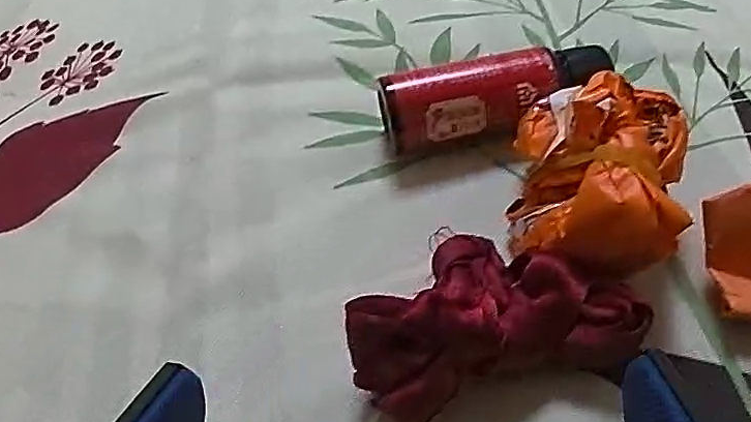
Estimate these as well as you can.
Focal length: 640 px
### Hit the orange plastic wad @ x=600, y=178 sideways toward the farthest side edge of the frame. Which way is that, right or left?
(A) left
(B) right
A

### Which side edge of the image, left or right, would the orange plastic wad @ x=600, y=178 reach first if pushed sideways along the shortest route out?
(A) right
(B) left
A

